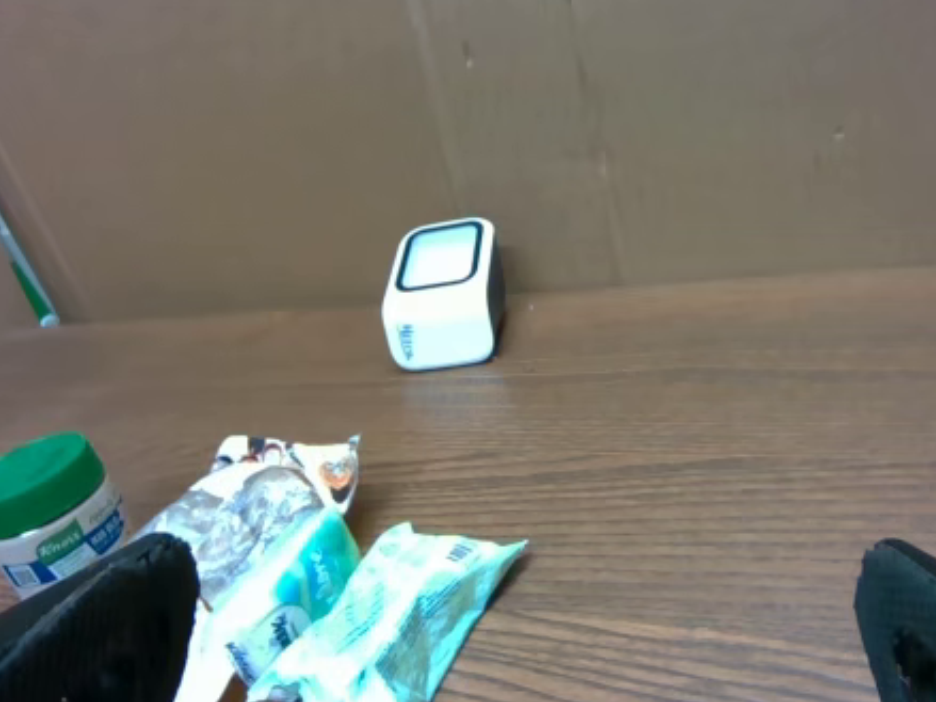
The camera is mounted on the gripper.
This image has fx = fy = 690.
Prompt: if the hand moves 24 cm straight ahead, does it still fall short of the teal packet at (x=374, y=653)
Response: no

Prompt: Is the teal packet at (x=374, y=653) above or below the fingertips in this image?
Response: In the image, the teal packet at (x=374, y=653) is below the fingertips.

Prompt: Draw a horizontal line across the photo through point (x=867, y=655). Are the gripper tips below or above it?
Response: The gripper tips appear above point (x=867, y=655) in the photo.

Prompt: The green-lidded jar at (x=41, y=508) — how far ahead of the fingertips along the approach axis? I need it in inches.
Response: 8.5 in or so.

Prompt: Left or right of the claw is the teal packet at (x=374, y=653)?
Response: Easy: left.

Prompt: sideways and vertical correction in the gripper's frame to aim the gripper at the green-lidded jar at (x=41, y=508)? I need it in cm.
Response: You'd move 26.3 cm to the left and 17.4 cm down.

